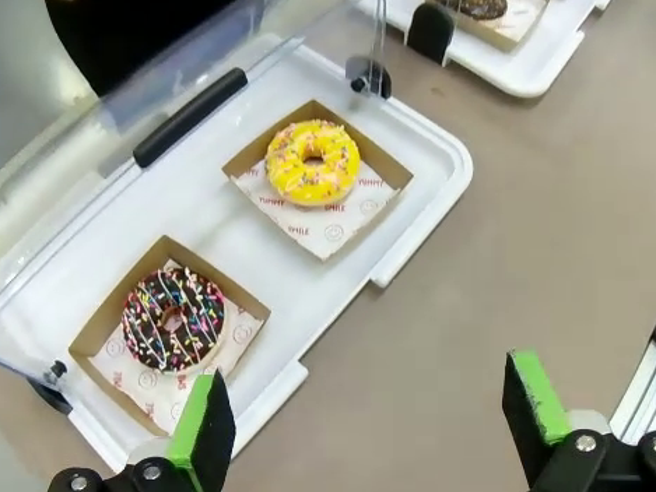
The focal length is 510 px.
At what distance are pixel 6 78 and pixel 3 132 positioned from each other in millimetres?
310

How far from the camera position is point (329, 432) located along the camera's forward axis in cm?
41.7

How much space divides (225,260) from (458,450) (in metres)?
0.275

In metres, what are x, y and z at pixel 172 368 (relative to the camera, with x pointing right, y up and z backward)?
(-0.130, -0.103, -0.404)

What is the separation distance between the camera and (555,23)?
62.9 centimetres

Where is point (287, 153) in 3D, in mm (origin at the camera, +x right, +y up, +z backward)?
(-40, 90, -486)

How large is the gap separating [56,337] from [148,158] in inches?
9.79

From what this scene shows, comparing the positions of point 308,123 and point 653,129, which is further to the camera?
point 653,129

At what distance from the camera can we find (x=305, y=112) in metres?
0.519

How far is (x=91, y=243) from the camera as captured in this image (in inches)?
18.95

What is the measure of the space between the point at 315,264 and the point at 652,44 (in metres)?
0.637

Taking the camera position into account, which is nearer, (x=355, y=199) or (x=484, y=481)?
(x=484, y=481)

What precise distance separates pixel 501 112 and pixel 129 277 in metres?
0.447

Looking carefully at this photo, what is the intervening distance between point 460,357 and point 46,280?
41.4 cm

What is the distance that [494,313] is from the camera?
0.462 metres

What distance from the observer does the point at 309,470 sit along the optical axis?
0.403m

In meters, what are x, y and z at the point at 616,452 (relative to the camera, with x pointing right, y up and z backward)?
(0.061, -0.045, -0.091)

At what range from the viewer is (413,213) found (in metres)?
0.488

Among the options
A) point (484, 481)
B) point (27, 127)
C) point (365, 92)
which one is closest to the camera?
point (484, 481)

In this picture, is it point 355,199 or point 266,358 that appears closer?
point 266,358

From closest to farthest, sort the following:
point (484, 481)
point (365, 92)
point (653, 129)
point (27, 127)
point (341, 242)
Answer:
1. point (484, 481)
2. point (341, 242)
3. point (365, 92)
4. point (653, 129)
5. point (27, 127)

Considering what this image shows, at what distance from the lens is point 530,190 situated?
1.699 feet

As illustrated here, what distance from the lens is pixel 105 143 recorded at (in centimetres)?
31.6
